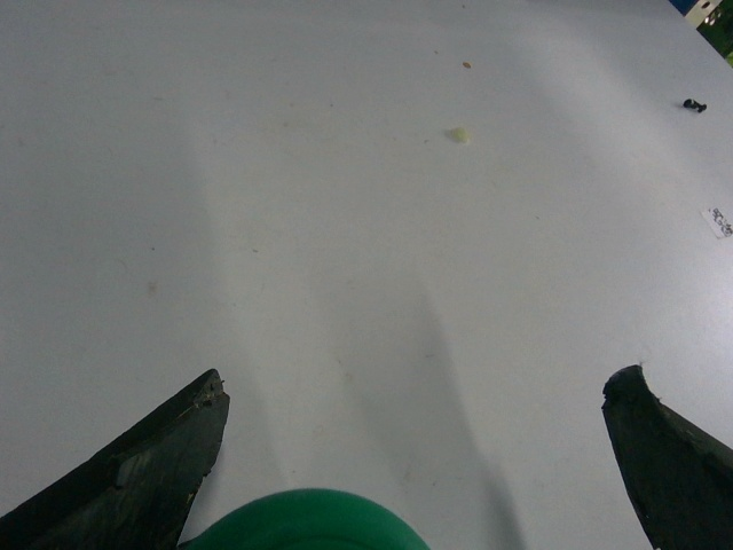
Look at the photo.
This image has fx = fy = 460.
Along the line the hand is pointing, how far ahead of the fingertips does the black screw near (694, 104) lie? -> roughly 0.246 m
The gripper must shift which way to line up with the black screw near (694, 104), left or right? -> right
